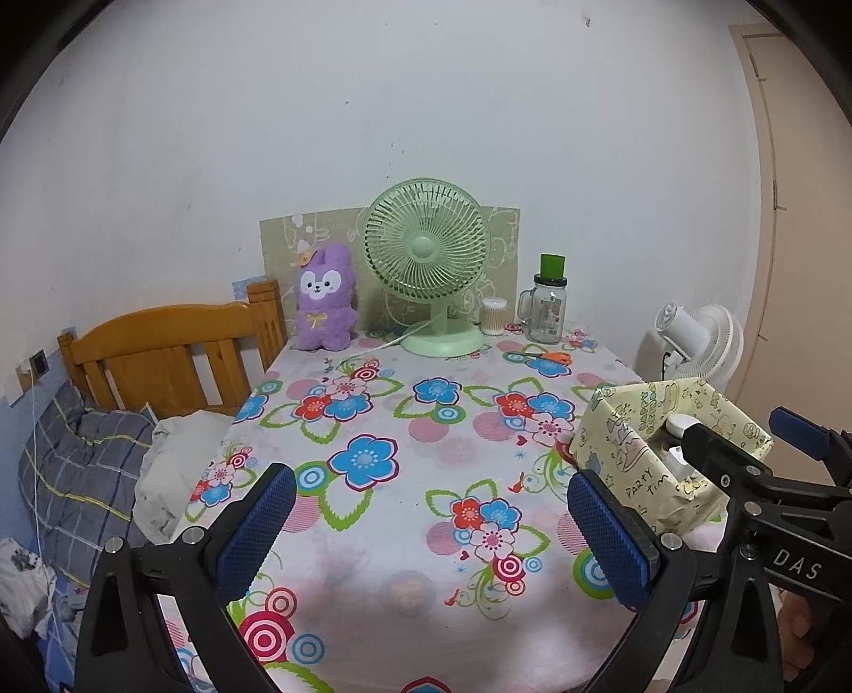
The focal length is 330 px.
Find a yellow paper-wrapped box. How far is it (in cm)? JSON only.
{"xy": [640, 408], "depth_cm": 32.0}
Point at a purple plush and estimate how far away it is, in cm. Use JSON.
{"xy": [326, 316], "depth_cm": 62.7}
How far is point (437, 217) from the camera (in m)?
0.47
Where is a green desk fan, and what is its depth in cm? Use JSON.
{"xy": [424, 232], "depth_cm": 47.5}
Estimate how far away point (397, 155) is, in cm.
59.0
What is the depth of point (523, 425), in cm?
42.4
